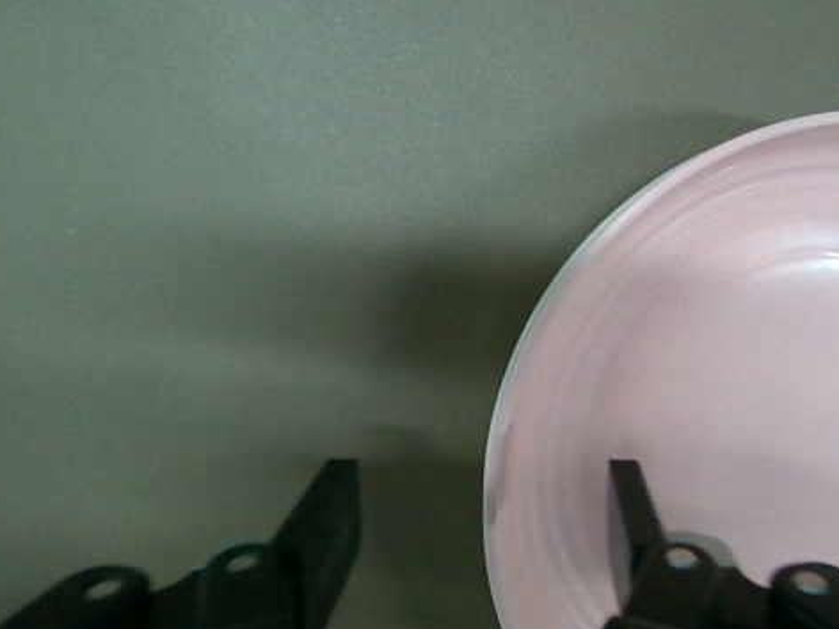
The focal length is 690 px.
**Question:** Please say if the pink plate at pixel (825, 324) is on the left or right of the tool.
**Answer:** Right, no doubt.

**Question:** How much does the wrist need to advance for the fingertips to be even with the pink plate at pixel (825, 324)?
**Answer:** 0.042 metres.

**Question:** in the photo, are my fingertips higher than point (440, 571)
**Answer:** Yes.

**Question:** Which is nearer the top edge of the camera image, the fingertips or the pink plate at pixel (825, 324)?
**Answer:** The pink plate at pixel (825, 324) is nearer the top of the camera image than the fingertips.

